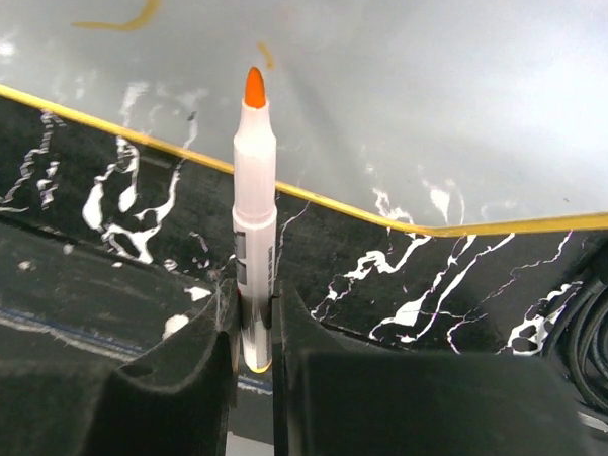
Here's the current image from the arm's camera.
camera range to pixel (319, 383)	3.3cm
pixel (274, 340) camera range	8.9cm
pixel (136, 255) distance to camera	22.8cm
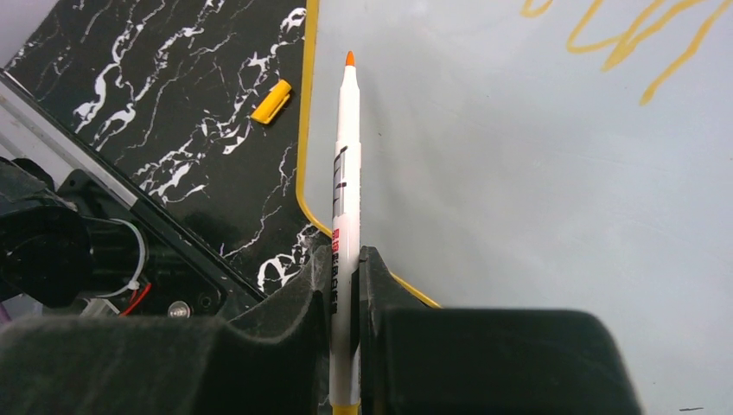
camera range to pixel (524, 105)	14.1cm
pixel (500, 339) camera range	3.3cm
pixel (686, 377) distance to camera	17.1cm
